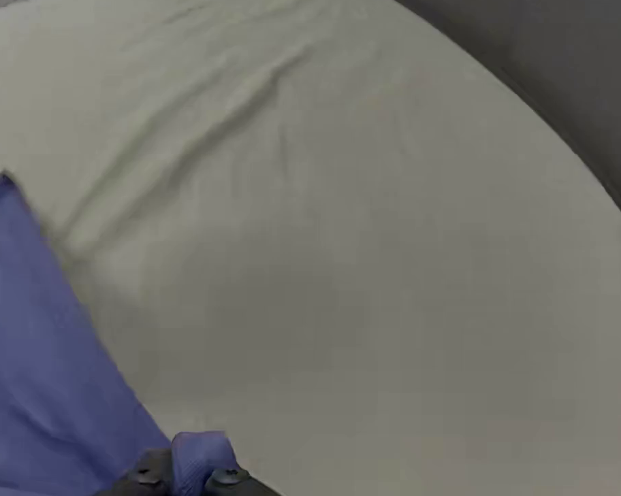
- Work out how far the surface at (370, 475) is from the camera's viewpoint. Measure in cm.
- Seen from the camera, the surface at (370, 475) lies at a depth of 22.0 centimeters.
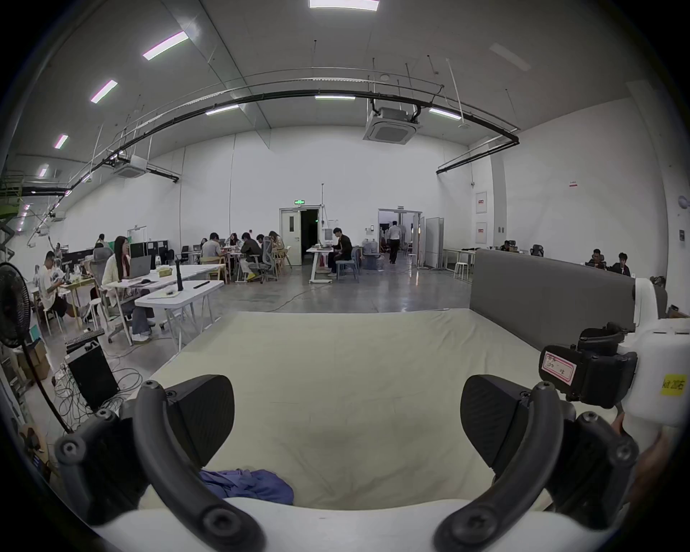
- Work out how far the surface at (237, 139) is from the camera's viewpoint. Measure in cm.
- Seen from the camera, the surface at (237, 139) lies at a depth of 603.0 centimeters.
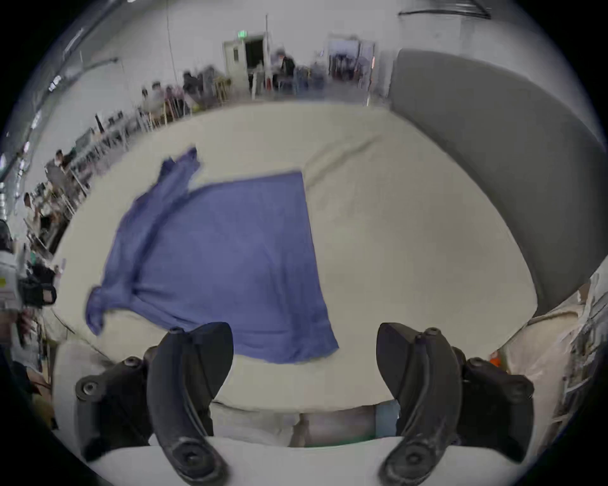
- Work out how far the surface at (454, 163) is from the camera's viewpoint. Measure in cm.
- Seen from the camera, the surface at (454, 163) lies at a depth of 55.6 centimeters.
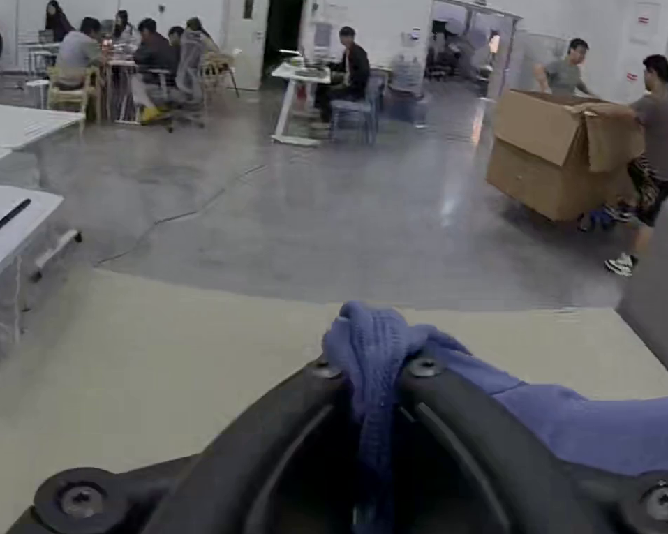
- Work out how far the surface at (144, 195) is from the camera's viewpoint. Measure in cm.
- Seen from the camera, the surface at (144, 195) lies at a depth of 274.1 centimeters.
